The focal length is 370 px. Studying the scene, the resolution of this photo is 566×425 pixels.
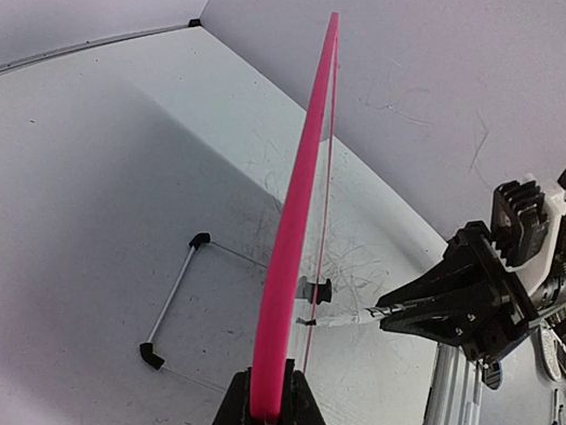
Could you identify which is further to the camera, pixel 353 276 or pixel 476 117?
pixel 476 117

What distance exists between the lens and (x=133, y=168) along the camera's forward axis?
1.317ft

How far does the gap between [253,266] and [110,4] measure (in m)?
0.469

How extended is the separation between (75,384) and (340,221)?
427 millimetres

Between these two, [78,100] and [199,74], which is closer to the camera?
[78,100]

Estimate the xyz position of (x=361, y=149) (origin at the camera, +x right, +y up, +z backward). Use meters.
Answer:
(0.164, 0.130, -0.751)

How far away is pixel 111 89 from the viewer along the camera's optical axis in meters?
0.456

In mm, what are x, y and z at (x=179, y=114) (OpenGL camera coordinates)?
(-149, 141, -503)

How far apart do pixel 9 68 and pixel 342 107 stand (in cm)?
60.3

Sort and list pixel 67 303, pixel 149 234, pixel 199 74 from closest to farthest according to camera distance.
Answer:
pixel 67 303 → pixel 149 234 → pixel 199 74

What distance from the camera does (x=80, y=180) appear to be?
35.0 cm

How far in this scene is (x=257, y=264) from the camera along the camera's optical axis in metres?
0.420

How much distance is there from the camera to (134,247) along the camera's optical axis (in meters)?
0.345

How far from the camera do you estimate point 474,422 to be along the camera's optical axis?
0.432 meters

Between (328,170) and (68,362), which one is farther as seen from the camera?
(328,170)

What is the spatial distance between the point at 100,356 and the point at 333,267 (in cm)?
31.4

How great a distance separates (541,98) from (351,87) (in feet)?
1.244

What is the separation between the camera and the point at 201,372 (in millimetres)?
306

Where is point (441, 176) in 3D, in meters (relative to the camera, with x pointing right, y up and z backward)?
(0.323, 0.070, -0.703)

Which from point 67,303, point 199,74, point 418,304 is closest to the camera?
point 418,304

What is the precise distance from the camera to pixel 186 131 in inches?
19.19

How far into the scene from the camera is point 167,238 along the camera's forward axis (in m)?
0.373

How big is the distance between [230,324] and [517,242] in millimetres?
270
